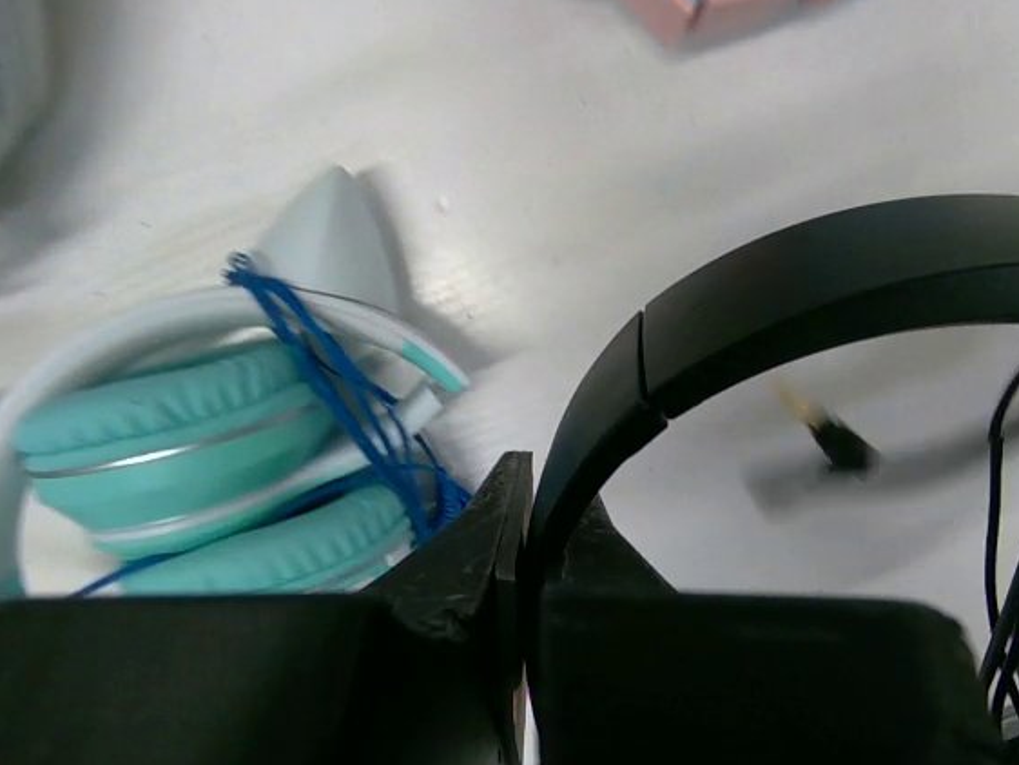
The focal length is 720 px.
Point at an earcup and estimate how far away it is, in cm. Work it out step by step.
Pixel: (243, 419)
Edges: (154, 369), (206, 539)
Apparent span = √((206 - 154)² + (539 - 369)²) = 178 px
True span ≈ 4.9 cm
Depth = focal length · true span / apparent span = 720 · 4.9 / 178 = 19.8 cm
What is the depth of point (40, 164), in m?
0.244
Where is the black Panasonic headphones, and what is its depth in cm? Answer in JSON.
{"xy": [844, 278], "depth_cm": 8.1}
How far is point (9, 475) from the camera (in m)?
0.206
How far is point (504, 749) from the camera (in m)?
0.087
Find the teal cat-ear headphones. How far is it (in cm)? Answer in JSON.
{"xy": [187, 454], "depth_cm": 19.1}
